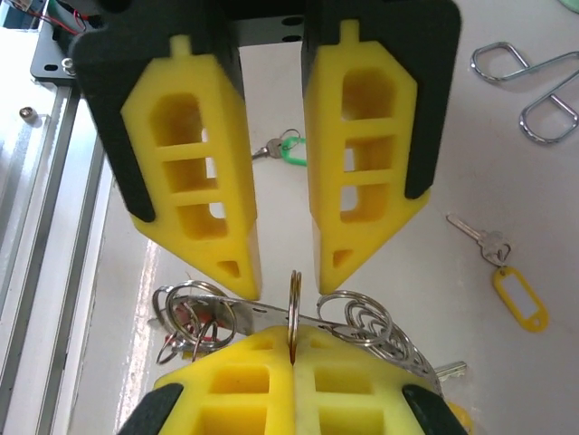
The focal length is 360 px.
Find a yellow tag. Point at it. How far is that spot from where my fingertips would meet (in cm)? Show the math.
Where the fingertips would meet: pixel (292, 344), depth: about 9.4 cm
Yellow tag: pixel (526, 305), depth: about 24.8 cm
Ahead = object depth - fingertip depth = 24.8 - 9.4 = 15.4 cm
Right of the fingertips: about 16.7 cm
Down from the fingertips: about 2.9 cm
Distance = sqrt(ahead^2 + right^2 + down^2) = sqrt(15.4^2 + 16.7^2 + 2.9^2) = 22.9 cm
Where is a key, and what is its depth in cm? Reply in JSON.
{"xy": [272, 149], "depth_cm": 27.8}
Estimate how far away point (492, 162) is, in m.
0.282
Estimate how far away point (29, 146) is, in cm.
27.4
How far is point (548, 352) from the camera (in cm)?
24.1
